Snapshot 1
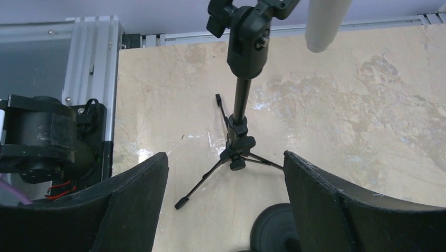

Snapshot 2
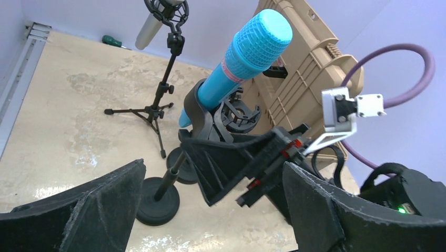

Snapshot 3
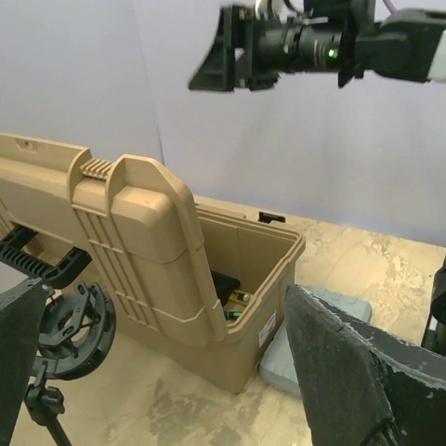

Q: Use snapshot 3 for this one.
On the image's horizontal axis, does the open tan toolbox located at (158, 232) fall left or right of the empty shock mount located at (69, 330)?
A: Right
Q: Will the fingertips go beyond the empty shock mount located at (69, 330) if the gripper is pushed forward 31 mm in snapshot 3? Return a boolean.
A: False
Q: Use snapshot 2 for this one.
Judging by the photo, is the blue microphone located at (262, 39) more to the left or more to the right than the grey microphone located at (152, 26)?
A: Right
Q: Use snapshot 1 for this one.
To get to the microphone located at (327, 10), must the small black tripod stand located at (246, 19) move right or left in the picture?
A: Right
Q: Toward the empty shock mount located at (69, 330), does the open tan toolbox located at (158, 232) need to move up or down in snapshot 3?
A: Down
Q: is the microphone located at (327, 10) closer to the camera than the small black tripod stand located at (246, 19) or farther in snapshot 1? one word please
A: Farther
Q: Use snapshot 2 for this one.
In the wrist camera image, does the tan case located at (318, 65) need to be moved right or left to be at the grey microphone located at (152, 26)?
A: Left
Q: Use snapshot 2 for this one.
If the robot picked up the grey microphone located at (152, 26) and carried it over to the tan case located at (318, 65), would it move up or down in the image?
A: Down
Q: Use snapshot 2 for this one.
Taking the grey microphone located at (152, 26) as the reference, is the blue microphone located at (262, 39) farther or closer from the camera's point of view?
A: Closer
